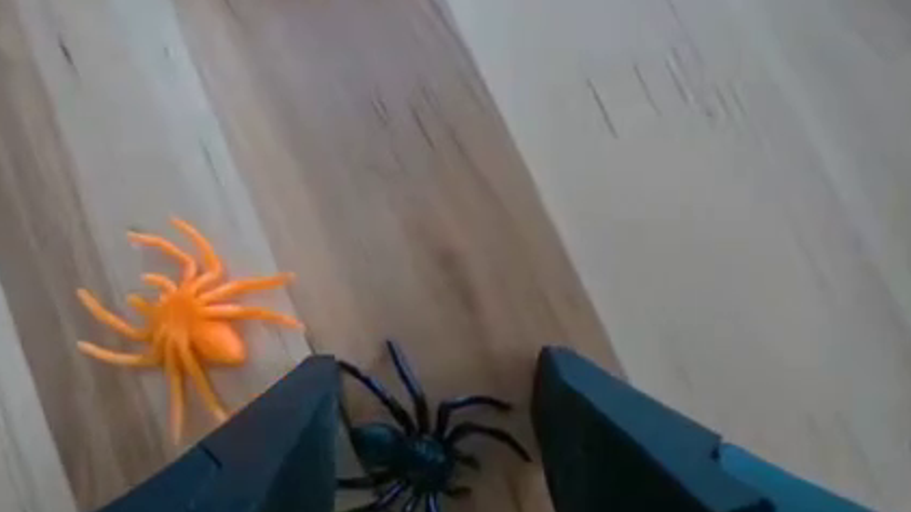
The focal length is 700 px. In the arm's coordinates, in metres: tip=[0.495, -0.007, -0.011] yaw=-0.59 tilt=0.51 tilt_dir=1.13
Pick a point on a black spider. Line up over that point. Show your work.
Black spider: at (422, 456)
Going straight down, the gripper lands at: (449, 382)
Error right in the picture ≈ -0.004 m
Error up in the picture ≈ -0.011 m
Picture right, in the arm's axes = (cos(yaw), sin(yaw)) = (cos(-0.59), sin(-0.59)) = (0.831, -0.556)
Picture up, in the arm's axes = (-sin(yaw), cos(yaw)) = (0.556, 0.831)
Move = error right · picture right + error up · picture up = -0.004 · (0.831, -0.556) + (-0.011) · (0.556, 0.831) = (-0.009, -0.007) m
Goal = tip + move = (0.495, -0.007) + (-0.009, -0.007) = (0.486, -0.014) m
Distance to move = √((-0.009)² + (-0.007)²) = 0.011 m
Lined up to begin with (within 0.02 m)? 0.011 < 0.02, so yes
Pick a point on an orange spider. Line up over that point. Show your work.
Orange spider: at (186, 325)
Going straight down, the gripper lands at: (449, 382)
Error right in the picture ≈ -0.040 m
Error up in the picture ≈ 0.008 m
Picture right, in the arm's axes = (cos(yaw), sin(yaw)) = (cos(-0.59), sin(-0.59)) = (0.831, -0.556)
Picture up, in the arm's axes = (-sin(yaw), cos(yaw)) = (0.556, 0.831)
Move = error right · picture right + error up · picture up = -0.040 · (0.831, -0.556) + 0.008 · (0.556, 0.831) = (-0.029, 0.029) m
Goal = tip + move = (0.495, -0.007) + (-0.029, 0.029) = (0.466, 0.022) m
Distance to move = √((-0.029)² + 0.029²) = 0.041 m
Lined up to begin with (within 0.02 m)? 0.041 ≥ 0.02, so no
